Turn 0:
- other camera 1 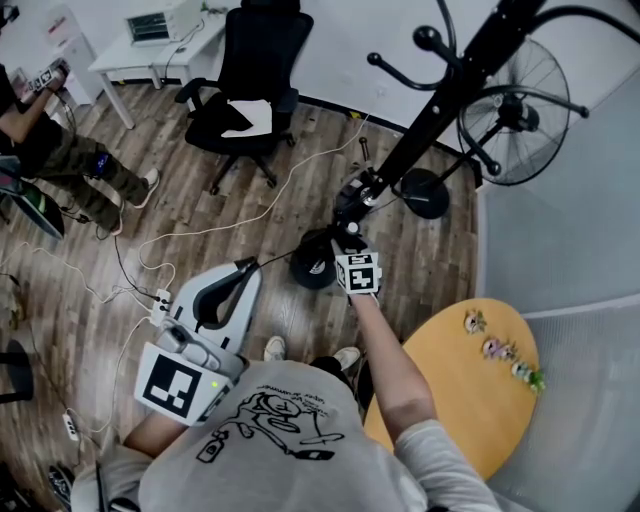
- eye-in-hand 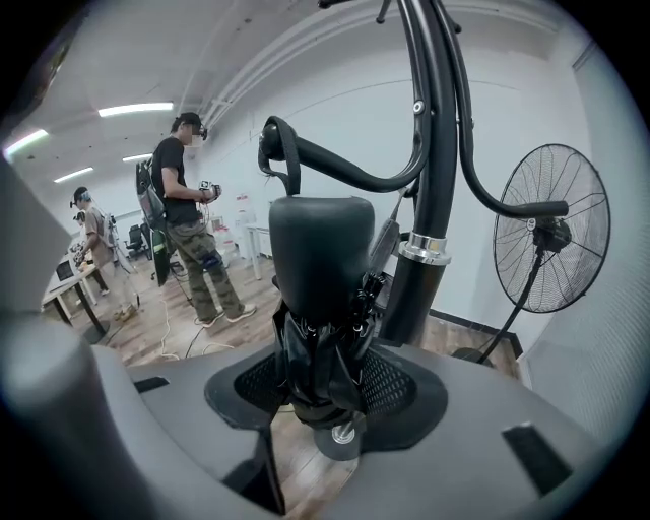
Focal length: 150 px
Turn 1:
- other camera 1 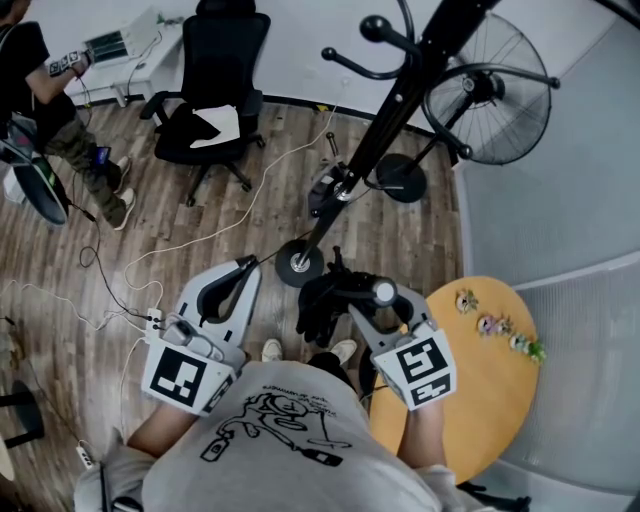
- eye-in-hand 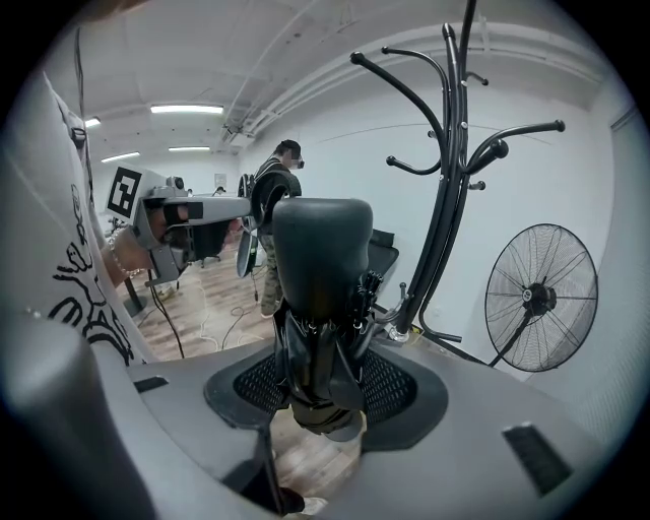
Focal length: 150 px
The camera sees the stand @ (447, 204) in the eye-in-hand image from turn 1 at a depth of 21.0 centimetres.
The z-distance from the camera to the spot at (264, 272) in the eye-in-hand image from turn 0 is 219.3 centimetres.
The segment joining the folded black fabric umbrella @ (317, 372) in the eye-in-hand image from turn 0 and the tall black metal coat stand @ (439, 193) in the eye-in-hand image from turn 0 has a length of 16.1 centimetres.
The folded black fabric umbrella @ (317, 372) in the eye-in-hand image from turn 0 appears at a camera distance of 8.0 centimetres.
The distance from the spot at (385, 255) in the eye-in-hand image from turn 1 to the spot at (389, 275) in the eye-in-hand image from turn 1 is 32.1 centimetres.
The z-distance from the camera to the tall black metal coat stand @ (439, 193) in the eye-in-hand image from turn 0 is 10.4 centimetres.
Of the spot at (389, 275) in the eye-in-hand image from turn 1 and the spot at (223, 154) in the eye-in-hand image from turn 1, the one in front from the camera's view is the spot at (389, 275) in the eye-in-hand image from turn 1.
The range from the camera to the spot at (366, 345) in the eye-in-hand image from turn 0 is 8.3 centimetres.
